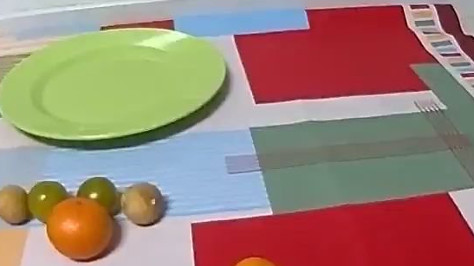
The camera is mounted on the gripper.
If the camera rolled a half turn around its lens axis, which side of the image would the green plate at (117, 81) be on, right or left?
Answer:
Right.
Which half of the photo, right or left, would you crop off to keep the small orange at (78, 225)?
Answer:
Right.
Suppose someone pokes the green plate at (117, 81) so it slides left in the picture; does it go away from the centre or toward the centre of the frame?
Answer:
Away from the centre.
